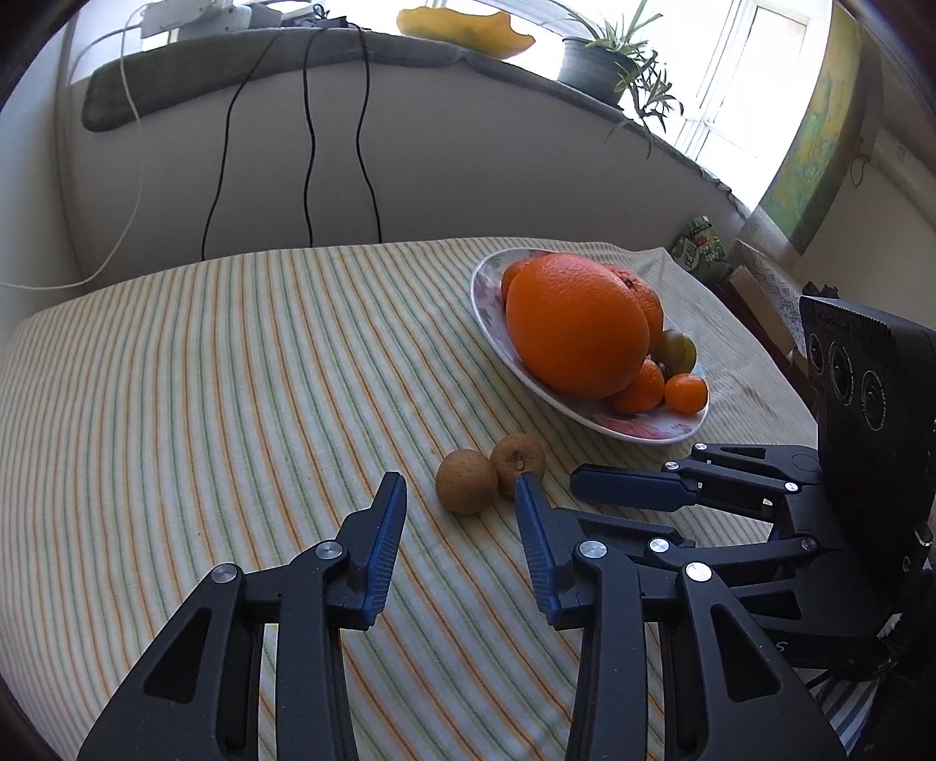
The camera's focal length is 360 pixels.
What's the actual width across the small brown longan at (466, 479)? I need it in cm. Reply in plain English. Maybe 2.5 centimetres.
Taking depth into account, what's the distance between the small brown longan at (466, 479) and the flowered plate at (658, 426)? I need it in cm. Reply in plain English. approx 11.8 centimetres
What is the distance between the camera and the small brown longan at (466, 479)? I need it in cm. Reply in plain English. Maybe 13.7 centimetres.
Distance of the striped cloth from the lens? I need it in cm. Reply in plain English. The striped cloth sits about 13.6 centimetres away.
